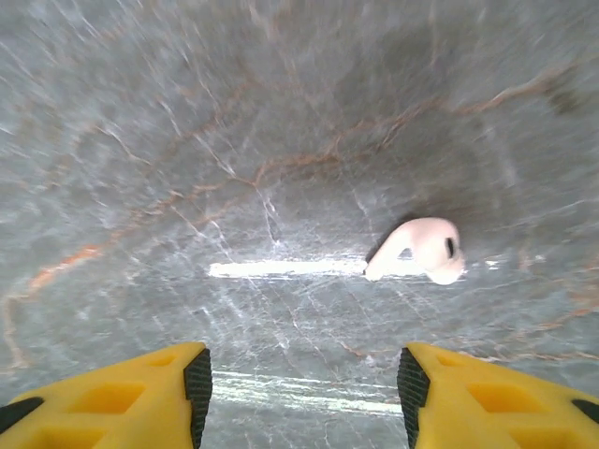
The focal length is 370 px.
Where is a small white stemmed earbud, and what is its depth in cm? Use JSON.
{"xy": [431, 238], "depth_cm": 10.7}
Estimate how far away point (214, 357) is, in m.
0.164
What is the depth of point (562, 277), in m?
0.115
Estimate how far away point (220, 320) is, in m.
0.155
